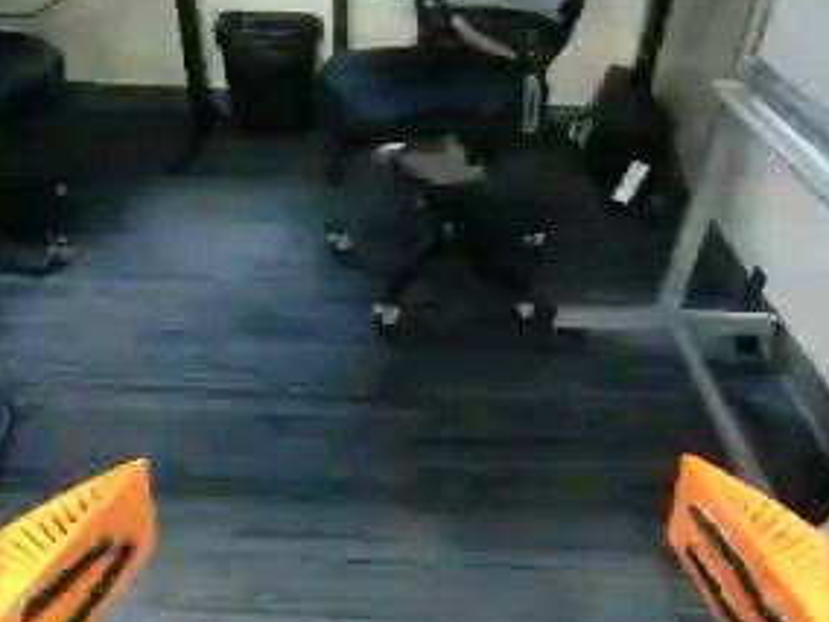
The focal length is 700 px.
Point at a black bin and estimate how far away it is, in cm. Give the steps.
Location: (270, 71)
Endpoints: (268, 13), (268, 132)
Size in pixels = 132 - 13 = 119 px
True size ≈ 40.8 cm
Distance from the camera = focal length × true size / size in pixels = 700 × 40.8 / 119 = 240.0 cm
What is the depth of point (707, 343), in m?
1.706
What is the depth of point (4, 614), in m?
0.124
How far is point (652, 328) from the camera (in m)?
1.746
